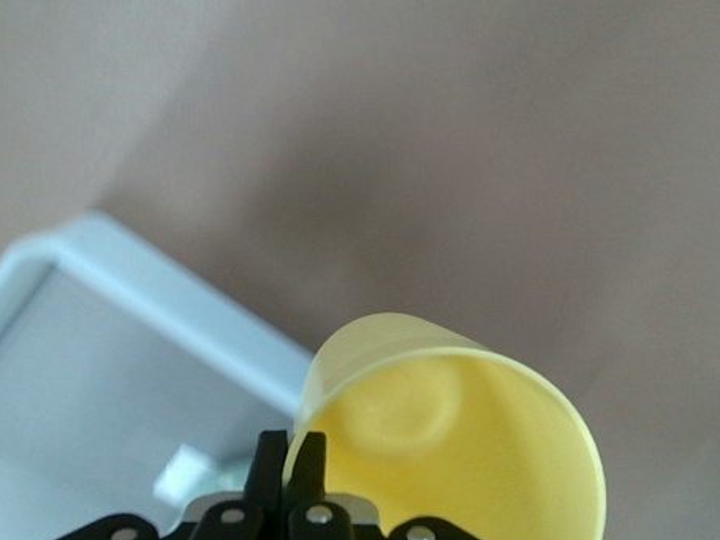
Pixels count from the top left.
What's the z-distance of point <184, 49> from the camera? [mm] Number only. 311
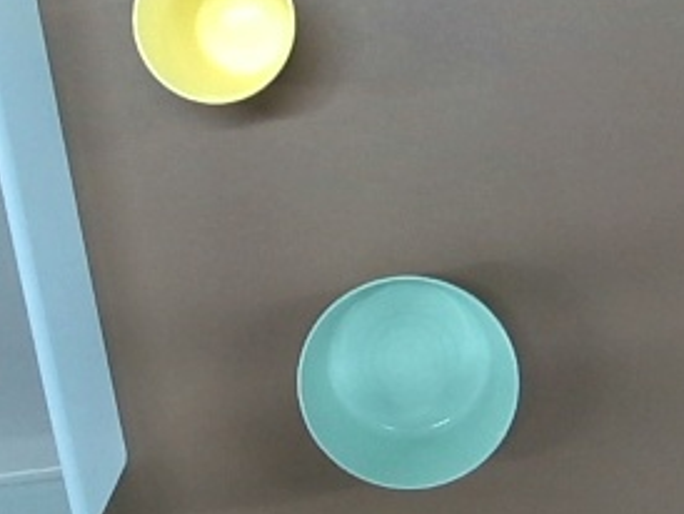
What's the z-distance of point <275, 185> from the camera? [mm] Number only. 552
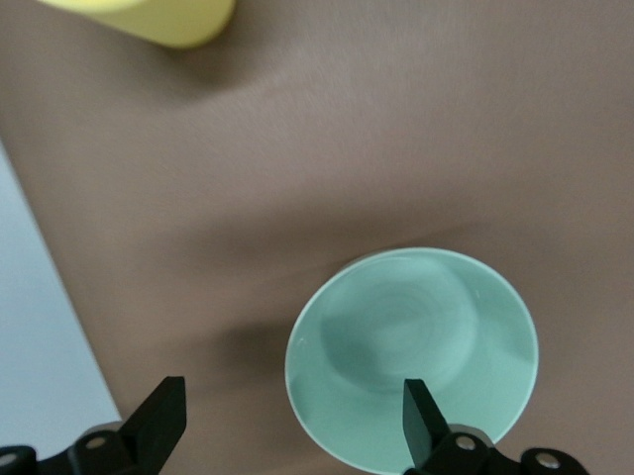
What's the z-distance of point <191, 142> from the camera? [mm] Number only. 196
